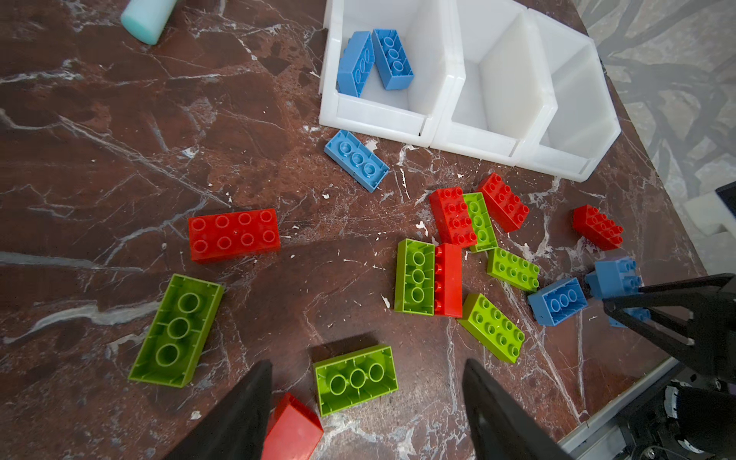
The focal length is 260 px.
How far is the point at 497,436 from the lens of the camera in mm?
71

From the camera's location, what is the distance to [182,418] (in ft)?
0.595

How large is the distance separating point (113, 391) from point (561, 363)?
41.5cm

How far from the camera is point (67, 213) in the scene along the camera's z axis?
0.625 feet

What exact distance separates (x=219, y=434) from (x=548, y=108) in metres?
0.366

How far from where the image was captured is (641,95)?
1.726 ft

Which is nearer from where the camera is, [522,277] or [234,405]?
[234,405]

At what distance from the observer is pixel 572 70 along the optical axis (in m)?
0.374

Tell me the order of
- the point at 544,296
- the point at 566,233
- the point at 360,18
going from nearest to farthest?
the point at 544,296 < the point at 360,18 < the point at 566,233

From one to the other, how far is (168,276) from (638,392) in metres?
0.529

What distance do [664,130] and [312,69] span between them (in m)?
0.680

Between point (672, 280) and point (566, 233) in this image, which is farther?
point (672, 280)

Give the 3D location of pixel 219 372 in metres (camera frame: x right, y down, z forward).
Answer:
(-0.111, 0.101, 0.195)

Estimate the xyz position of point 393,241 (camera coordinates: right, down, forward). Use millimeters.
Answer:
(28, 13, 269)

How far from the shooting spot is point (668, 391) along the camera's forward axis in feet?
1.043

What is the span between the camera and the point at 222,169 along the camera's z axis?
0.233 meters

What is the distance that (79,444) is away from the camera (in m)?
0.163

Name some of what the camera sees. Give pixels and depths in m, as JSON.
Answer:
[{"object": "red brick", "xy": [292, 432], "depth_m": 0.173}, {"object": "upside-down green brick", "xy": [357, 378], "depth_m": 0.208}]
